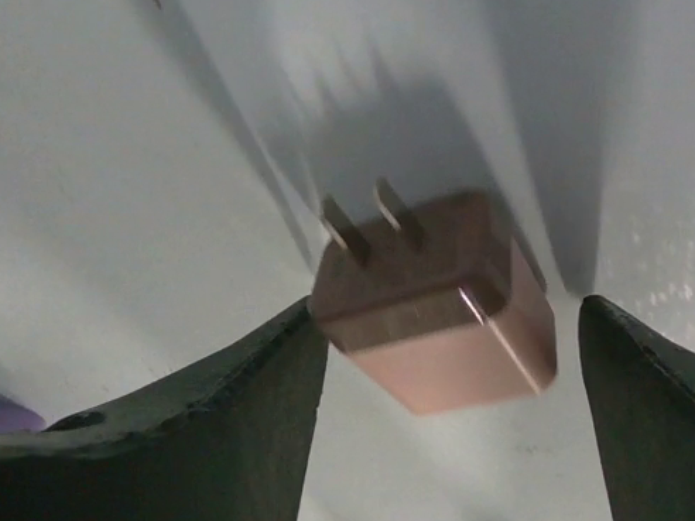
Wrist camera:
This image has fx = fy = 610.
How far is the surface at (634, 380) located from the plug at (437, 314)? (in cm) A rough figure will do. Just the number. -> 4
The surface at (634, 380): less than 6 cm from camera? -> nope
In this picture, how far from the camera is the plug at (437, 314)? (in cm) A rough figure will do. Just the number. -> 12
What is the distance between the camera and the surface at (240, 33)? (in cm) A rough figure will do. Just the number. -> 11
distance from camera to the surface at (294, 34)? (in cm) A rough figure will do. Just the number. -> 11
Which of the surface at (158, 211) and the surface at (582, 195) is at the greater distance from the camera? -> surface at (158, 211)
